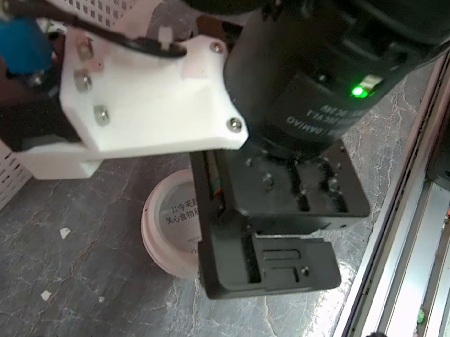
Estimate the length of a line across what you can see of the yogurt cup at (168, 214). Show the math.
True span ≈ 6.2 cm
Opposite edges: (163, 179), (177, 275)
Span in the image = √((177 - 163)² + (275 - 179)²) = 97 px
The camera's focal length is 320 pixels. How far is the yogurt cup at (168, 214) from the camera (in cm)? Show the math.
Distance from the camera = focal length × true span / span in the image = 320 × 6.2 / 97 = 20.5 cm
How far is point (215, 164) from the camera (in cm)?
13.4
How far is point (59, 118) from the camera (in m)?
0.111
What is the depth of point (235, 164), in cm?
12.3
